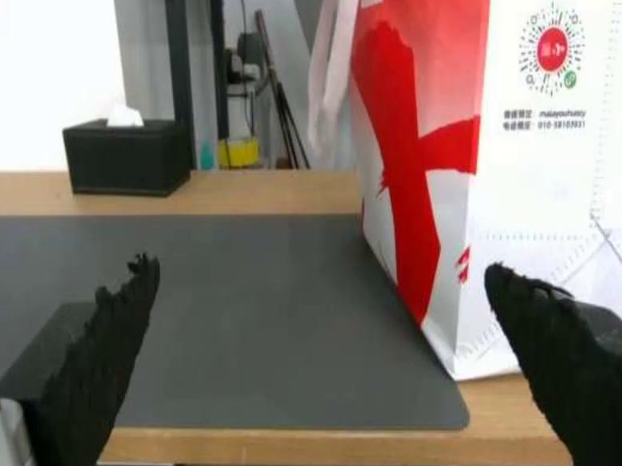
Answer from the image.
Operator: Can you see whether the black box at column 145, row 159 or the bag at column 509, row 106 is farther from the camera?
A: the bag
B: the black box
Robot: B: the black box
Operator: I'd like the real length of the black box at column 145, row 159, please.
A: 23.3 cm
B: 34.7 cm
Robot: A: 23.3 cm
